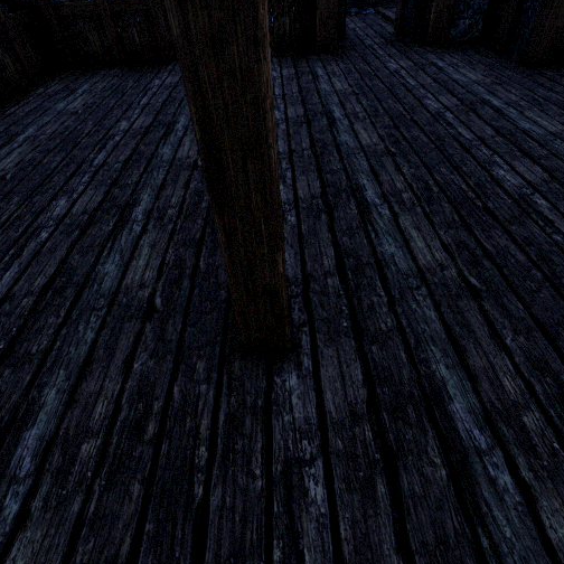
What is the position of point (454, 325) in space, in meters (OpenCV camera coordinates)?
(0.98, 0.25, 2.00)

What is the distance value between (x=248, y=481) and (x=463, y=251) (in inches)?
79.1

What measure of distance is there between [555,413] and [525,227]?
5.02ft

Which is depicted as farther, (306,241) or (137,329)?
(306,241)

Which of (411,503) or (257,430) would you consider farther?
(257,430)

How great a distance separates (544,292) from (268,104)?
2029 millimetres

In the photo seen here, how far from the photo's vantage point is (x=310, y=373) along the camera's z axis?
1.83 metres

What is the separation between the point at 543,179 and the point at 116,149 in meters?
4.33

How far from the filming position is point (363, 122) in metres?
4.32

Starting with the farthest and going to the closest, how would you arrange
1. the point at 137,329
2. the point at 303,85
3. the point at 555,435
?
the point at 303,85, the point at 137,329, the point at 555,435

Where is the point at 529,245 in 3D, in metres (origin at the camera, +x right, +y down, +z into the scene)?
(1.72, -0.25, 2.47)

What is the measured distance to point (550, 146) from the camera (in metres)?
3.57

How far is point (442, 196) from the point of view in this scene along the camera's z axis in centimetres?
301

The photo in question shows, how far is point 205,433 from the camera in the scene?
163cm

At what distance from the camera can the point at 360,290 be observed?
88.7 inches

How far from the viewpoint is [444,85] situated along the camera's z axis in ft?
17.0

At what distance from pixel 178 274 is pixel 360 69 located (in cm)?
537

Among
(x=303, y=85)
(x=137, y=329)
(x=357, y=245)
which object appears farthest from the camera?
(x=303, y=85)

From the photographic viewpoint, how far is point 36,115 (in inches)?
206

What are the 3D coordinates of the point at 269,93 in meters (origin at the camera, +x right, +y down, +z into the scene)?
(-0.04, -0.55, 1.06)

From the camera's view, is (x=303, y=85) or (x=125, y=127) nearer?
(x=125, y=127)

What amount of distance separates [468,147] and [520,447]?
10.3ft

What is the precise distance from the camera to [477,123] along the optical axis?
4092 mm
